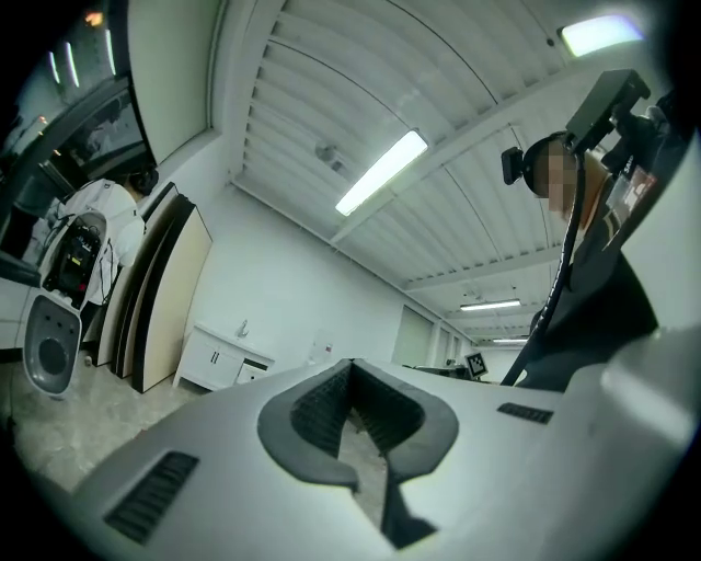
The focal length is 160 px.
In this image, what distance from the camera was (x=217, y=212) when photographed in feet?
6.755

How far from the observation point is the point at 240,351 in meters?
1.604

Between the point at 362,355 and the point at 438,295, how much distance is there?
231.8 cm

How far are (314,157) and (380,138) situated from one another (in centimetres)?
82.6

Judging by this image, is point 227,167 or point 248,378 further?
point 227,167

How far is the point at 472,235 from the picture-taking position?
75.73 inches

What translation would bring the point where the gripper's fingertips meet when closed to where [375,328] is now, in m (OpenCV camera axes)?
(0.470, 0.913, 3.168)

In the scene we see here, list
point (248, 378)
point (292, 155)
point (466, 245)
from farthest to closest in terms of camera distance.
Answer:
point (466, 245), point (292, 155), point (248, 378)

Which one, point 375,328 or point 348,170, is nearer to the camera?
point 348,170

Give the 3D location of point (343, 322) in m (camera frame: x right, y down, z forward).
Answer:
(-0.148, 0.756, 2.923)

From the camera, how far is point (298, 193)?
232.4 cm

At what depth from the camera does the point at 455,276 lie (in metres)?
2.716

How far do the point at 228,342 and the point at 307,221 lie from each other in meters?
2.115

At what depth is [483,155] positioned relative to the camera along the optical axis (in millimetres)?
1064

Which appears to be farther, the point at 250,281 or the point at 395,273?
the point at 395,273

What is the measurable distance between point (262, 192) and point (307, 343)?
8.378 ft

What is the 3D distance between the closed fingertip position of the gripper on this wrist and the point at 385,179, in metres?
1.582

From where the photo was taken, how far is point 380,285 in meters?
3.559

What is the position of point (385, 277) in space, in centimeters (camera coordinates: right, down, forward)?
(69.2, -6.2, 338.7)

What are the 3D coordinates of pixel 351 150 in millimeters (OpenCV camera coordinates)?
(-6, -1405, 1519)

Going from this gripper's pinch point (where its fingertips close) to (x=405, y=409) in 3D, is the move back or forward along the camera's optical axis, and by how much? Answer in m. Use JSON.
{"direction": "back", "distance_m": 0.041}

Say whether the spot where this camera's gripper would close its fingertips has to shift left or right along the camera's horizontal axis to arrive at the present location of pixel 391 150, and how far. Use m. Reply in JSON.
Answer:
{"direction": "right", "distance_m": 0.303}

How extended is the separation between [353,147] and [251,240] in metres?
1.946

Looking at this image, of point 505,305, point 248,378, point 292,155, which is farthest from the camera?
point 505,305

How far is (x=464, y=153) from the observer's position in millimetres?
1143

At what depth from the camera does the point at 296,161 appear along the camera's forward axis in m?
1.812

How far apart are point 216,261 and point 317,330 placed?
187.5 centimetres
